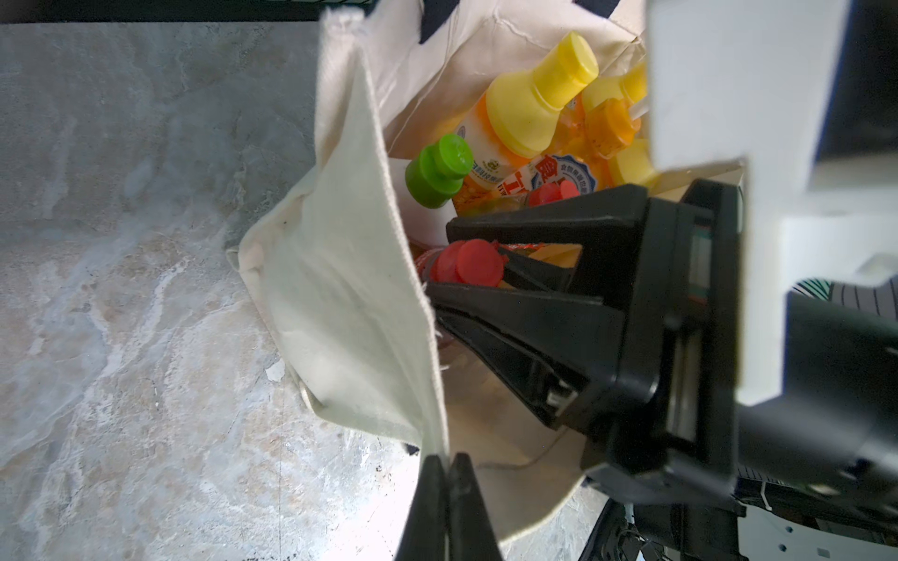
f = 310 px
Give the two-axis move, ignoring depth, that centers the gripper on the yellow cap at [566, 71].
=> Right: 74 millimetres / up: 111 millimetres
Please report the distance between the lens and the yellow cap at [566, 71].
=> 188 millimetres
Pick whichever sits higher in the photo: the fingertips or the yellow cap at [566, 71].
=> The yellow cap at [566, 71]
